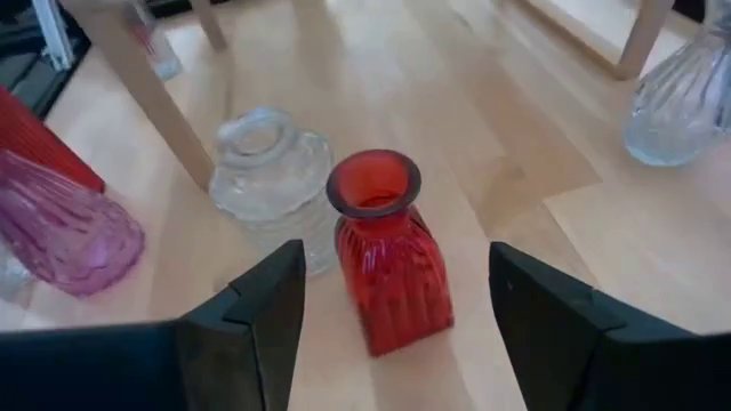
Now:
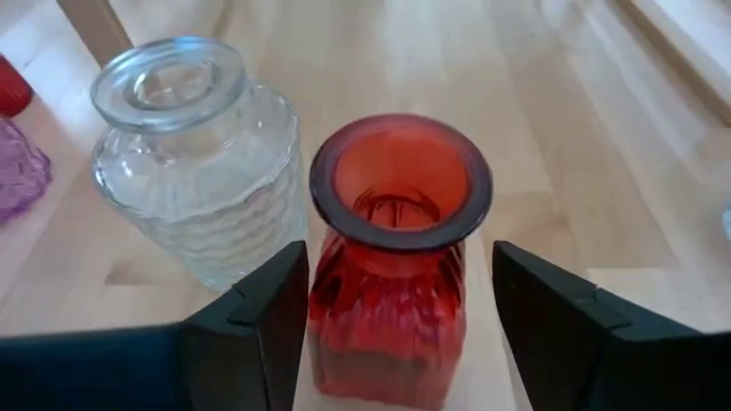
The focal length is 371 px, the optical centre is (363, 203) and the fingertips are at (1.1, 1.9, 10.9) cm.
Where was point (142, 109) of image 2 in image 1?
[243, 156]
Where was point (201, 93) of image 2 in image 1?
[274, 142]
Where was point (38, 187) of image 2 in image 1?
[139, 245]
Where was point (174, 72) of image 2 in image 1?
[257, 132]
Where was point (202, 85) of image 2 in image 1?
[274, 137]
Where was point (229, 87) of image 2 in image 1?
[291, 134]
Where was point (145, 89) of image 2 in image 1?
[243, 144]
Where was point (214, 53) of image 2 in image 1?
[275, 116]
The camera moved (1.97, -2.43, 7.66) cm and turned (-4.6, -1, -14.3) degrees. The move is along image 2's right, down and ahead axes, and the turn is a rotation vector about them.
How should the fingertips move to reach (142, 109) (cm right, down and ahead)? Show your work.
Same point in image 1: (243, 156)
Lens distortion: small
Without the rotation = (243, 156) rotated by (4.6, 1, 14.3) degrees = (267, 98)
Parallax in x = 267 - 142 = 125 px
Pixels from centre = 267 - 363 = -96 px
Depth = (focal length * move right - pixels from centre * move ahead) / parallax = (371 * 1.97 - (-96) * 7.66) / 125 = (730.87 - (-735.36)) / 125 = 1466.23 / 125 = 11.7 cm
Right of the camera = (x - centre x) * depth / focal length = (142 - 363) * 11.7 / 371 = -7.0 cm
Down from the camera = (y - centre y) * depth / focal length = (109 - 203) * 11.7 / 371 = -3.0 cm
Offset = (right, down, depth) - fingertips = (-7.0, -3.0, 11.7) - (1.1, 1.9, 10.9) = (-8.1, -4.9, 0.8) cm
Would the fingertips close on that exact spot? no
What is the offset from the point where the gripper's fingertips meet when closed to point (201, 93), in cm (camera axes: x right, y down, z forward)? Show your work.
Same point in image 1: (274, 142)
Lens distortion: small
Without the rotation = (274, 142) rotated by (4.6, 1, 14.3) degrees = (301, 92)
Parallax in x = 301 - 201 = 100 px
Pixels from centre = 301 - 363 = -62 px
Depth = (focal length * move right - pixels from centre * move ahead) / parallax = (371 * 1.97 - (-62) * 7.66) / 100 = (730.87 - (-474.92)) / 100 = 1205.79 / 100 = 12.1 cm
Right of the camera = (x - centre x) * depth / focal length = (201 - 363) * 12.1 / 371 = -5.3 cm
Down from the camera = (y - centre y) * depth / focal length = (93 - 203) * 12.1 / 371 = -3.6 cm
Offset = (right, down, depth) - fingertips = (-5.3, -3.6, 12.1) - (1.1, 1.9, 10.9) = (-6.4, -5.5, 1.2) cm
Would the fingertips close on that exact spot? no
